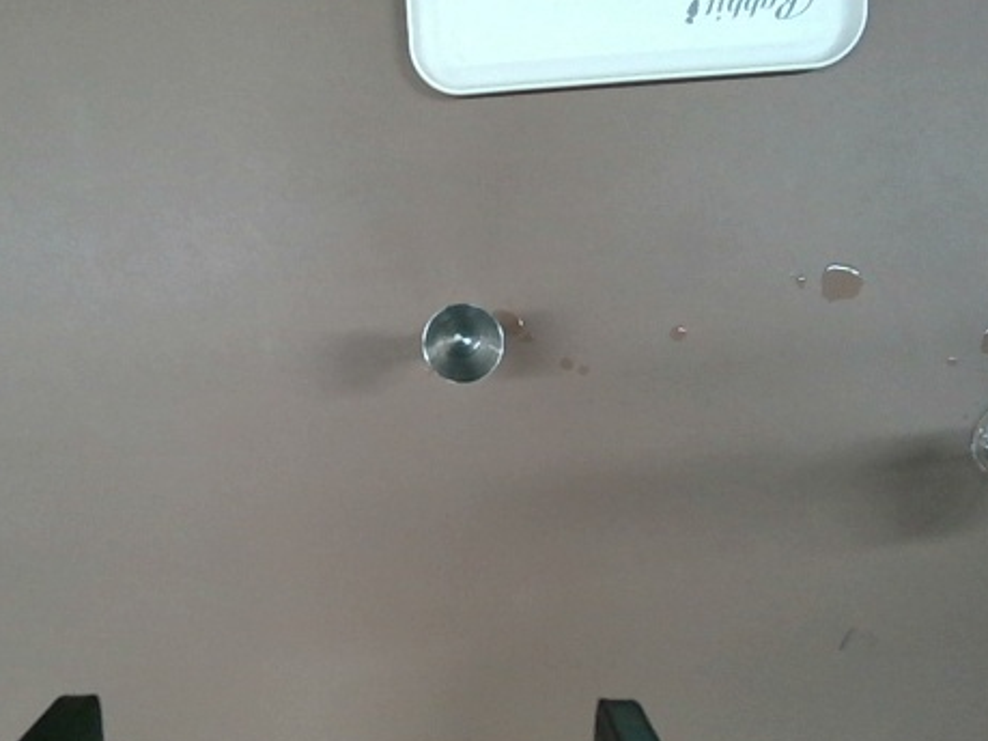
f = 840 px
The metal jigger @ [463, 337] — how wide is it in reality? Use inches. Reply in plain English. The metal jigger @ [463, 337] has a width of 2.3in.
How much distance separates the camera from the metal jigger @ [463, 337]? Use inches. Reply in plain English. The metal jigger @ [463, 337] lies at roughly 23.7in from the camera.
